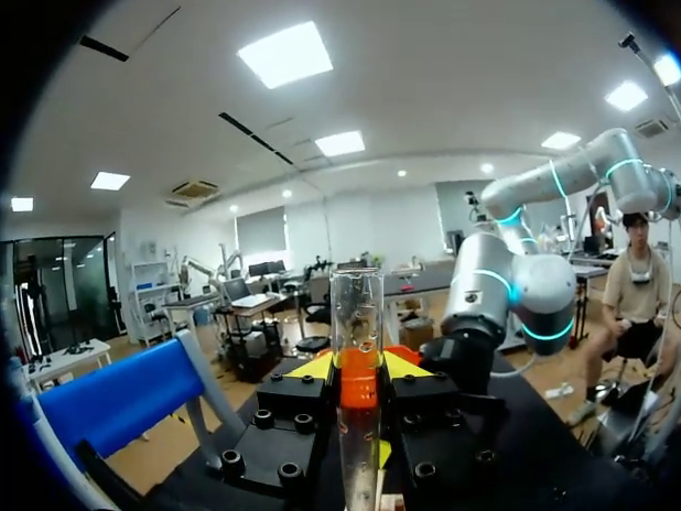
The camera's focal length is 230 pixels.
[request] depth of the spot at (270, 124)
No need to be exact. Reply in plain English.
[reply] 225 centimetres.
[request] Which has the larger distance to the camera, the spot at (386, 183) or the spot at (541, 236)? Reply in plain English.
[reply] It's the spot at (386, 183).
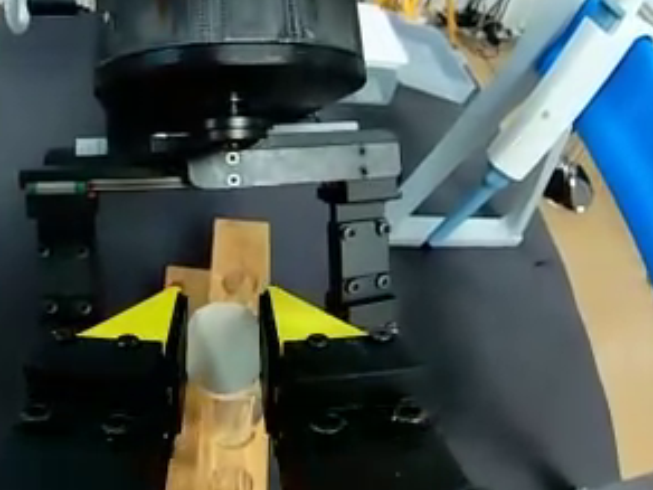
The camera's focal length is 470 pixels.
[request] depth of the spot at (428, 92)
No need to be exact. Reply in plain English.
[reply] 54 centimetres.
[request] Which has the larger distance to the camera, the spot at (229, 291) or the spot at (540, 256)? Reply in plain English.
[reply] It's the spot at (540, 256).
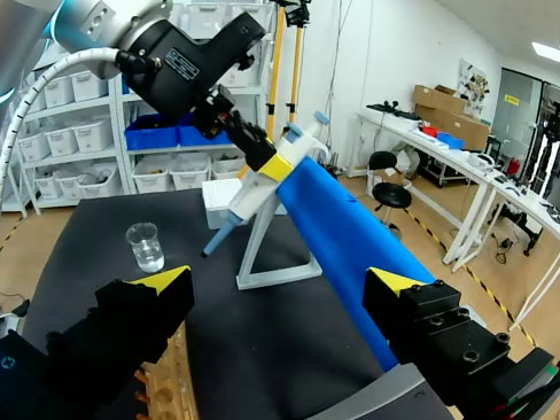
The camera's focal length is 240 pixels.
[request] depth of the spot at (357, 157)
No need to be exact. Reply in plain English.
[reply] 281 centimetres.
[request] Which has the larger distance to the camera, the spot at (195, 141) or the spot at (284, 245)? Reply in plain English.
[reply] It's the spot at (195, 141).
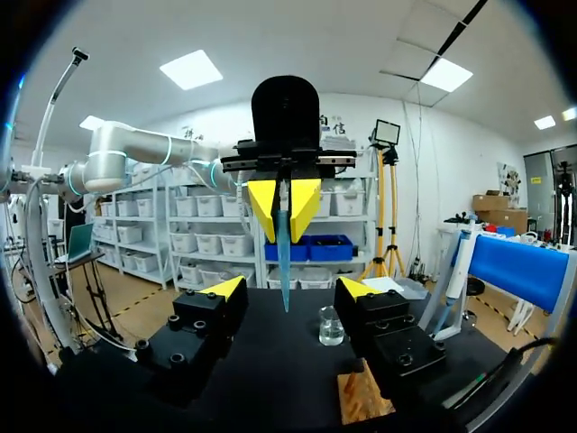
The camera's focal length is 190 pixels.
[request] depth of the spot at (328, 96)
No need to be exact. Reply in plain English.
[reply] 228 centimetres.
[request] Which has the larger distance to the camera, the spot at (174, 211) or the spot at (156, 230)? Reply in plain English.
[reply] It's the spot at (174, 211).
